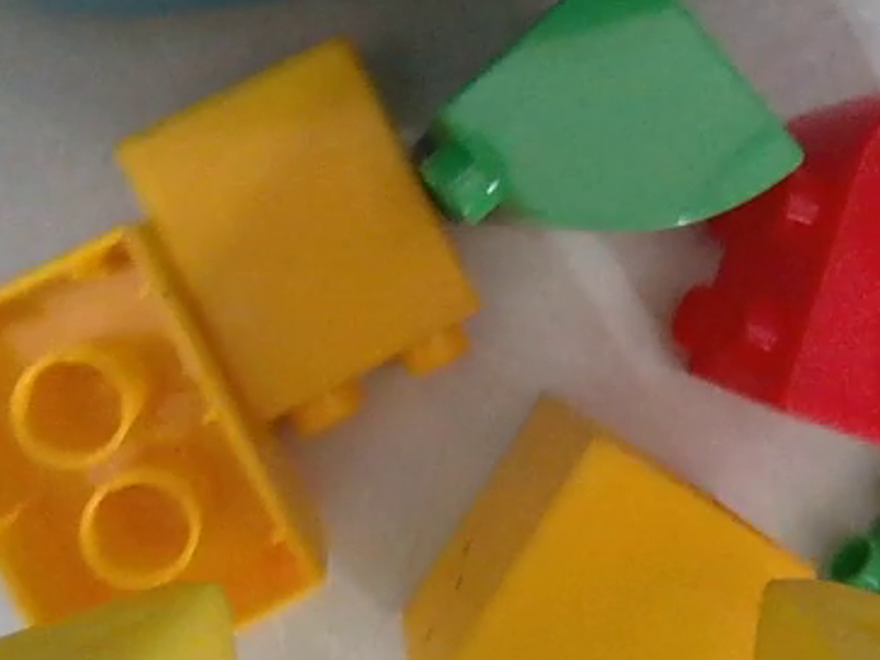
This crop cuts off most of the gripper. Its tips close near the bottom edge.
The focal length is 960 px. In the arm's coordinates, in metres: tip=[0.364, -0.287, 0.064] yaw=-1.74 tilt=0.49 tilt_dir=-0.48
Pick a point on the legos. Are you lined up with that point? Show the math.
Legos: at (585, 632)
Spot straight below the gripper: (469, 581)
Offset right in the picture ≈ 0.012 m
Offset up in the picture ≈ -0.005 m
Picture right, in the arm's axes = (cos(yaw), sin(yaw)) = (cos(-1.74), sin(-1.74)) = (-0.168, -0.986)
Picture up, in the arm's axes = (-sin(yaw), cos(yaw)) = (0.986, -0.168)
Move = offset right × picture right + offset up × picture up = 0.012 × (-0.168, -0.986) + (-0.005) × (0.986, -0.168) = (-0.007, -0.011) m
Target = tip + move = (0.364, -0.287) + (-0.007, -0.011) = (0.357, -0.298) m
Distance to move = √((-0.007)² + (-0.011)²) = 0.013 m
Lined up (within 0.02 m)? 0.013 < 0.02, so yes
